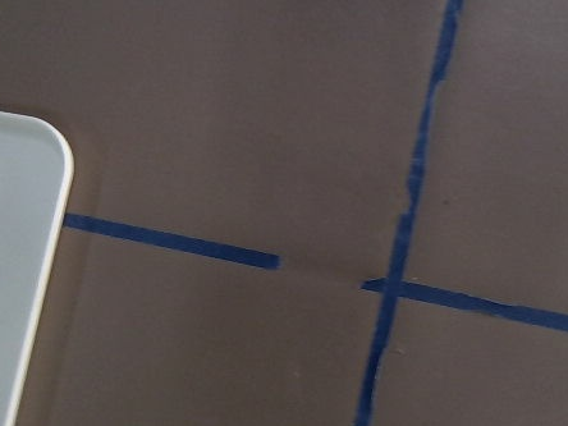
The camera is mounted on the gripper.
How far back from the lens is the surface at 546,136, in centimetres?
It's about 35.0 centimetres away.

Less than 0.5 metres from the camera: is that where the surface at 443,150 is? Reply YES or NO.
YES

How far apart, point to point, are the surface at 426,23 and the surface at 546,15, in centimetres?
Best guess: 7.4 centimetres.

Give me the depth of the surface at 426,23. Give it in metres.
About 0.370 metres.

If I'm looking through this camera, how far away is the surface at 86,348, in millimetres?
The depth is 395 millimetres.

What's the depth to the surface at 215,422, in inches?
The surface at 215,422 sits about 14.8 inches away.

